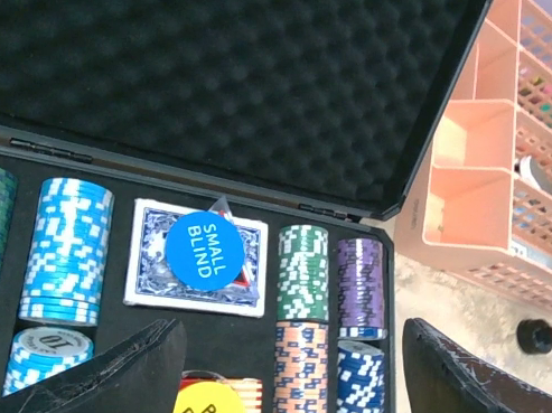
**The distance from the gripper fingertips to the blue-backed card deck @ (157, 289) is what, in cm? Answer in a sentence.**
It measures 16.6 centimeters.

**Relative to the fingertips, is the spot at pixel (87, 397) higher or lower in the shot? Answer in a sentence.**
In the shot, the spot at pixel (87, 397) appears lower than the fingertips.

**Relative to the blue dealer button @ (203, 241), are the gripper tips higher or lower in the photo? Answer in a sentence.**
In the photo, the gripper tips appear lower than the blue dealer button @ (203, 241).

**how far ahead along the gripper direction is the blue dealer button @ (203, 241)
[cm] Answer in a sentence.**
It's 12.0 centimeters.

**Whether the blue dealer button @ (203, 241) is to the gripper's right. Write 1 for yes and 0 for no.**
0

